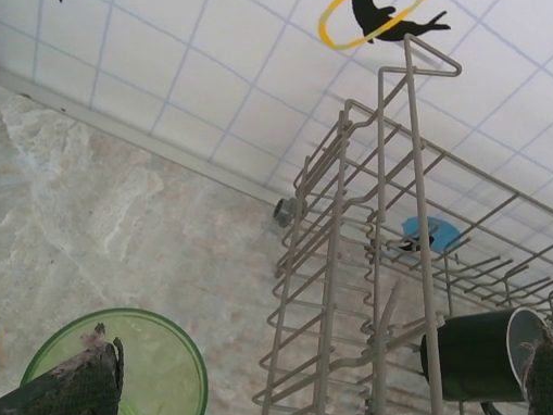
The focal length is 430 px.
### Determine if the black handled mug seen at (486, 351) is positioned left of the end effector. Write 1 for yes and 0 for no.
0

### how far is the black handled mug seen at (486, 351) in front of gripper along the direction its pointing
I'd say 20.2cm.

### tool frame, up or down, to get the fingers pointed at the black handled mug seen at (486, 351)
Move the gripper down.

